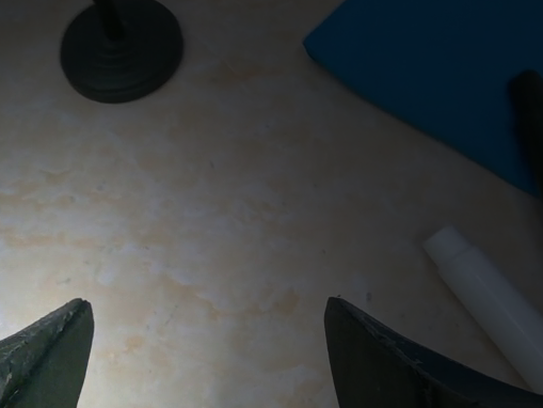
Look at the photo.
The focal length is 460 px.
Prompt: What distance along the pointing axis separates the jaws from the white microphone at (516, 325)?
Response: 2.4 inches

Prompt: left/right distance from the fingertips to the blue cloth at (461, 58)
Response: right by 7.6 inches

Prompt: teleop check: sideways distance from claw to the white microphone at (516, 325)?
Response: right by 7.3 inches

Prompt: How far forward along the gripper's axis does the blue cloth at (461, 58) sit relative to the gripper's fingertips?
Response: 10.2 inches

